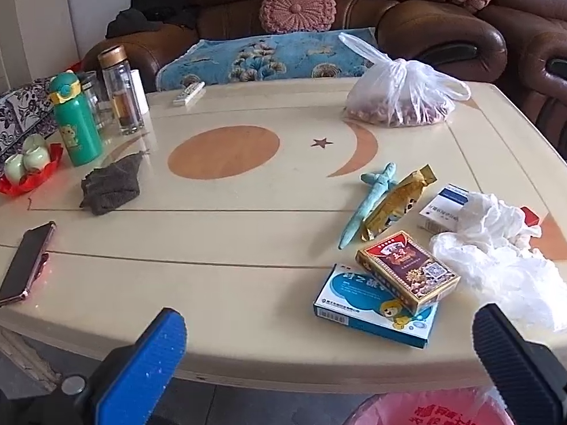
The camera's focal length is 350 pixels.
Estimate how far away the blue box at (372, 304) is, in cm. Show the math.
Physical size ≈ 11.3 cm
Opposite edges: (321, 286), (432, 326)
Apparent size = √((432 − 321)² + (326 − 286)²) = 118 px
Distance from the camera = focal length × physical size ÷ apparent size = 350 × 11.3 ÷ 118 = 33.5 cm
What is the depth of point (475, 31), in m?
1.110
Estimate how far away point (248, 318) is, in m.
0.342
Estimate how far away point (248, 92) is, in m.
0.850
